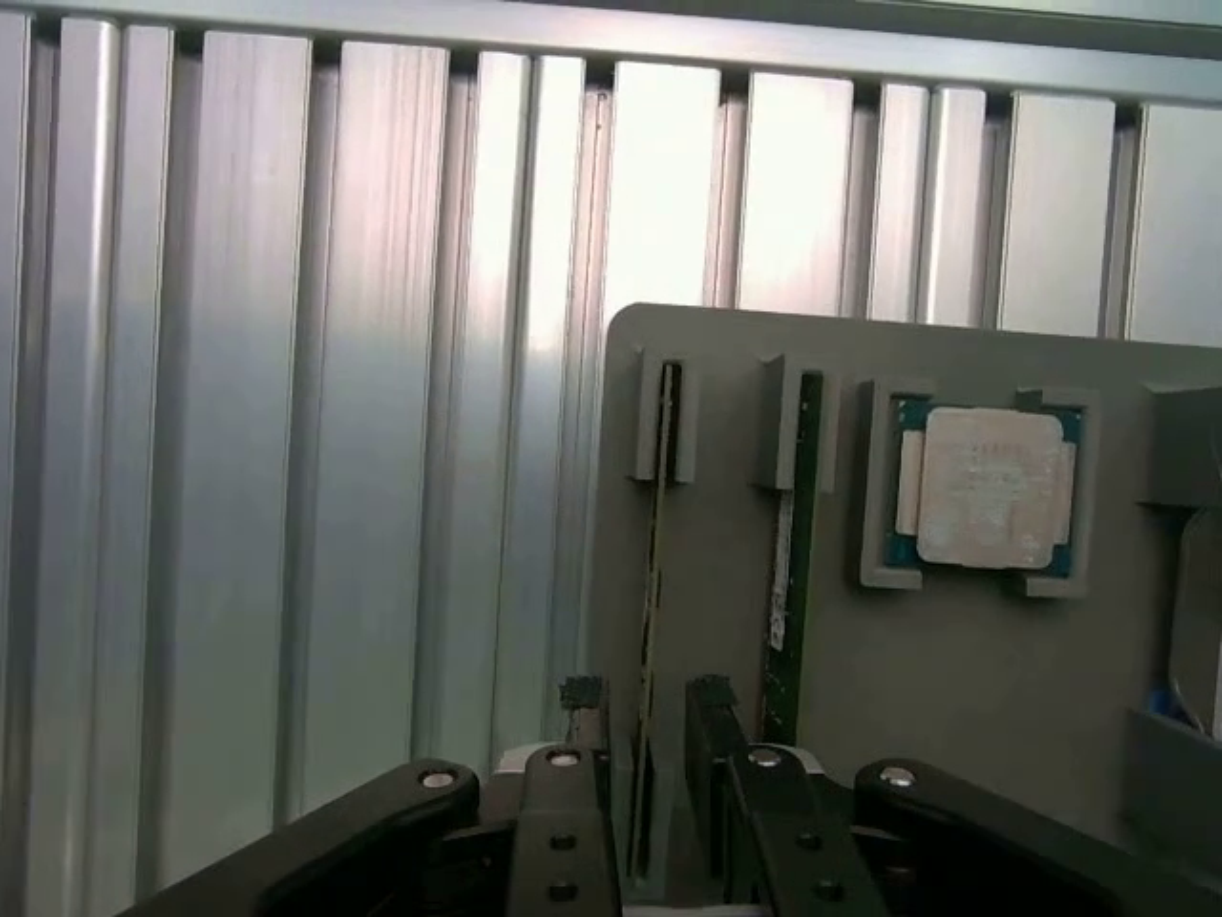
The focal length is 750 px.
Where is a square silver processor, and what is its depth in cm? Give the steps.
Location: (990, 505)
Edge pixels: (986, 568), (1000, 408)
Size in pixels = sqrt((1000 - 986)**2 + (568 - 408)**2) = 161 px
Real size ~ 4.4 cm
Distance = focal length * real size / size in pixels = 750 * 4.4 / 161 = 20.5 cm
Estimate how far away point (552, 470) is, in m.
0.221
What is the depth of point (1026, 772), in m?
0.219
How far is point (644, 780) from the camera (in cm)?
20.3
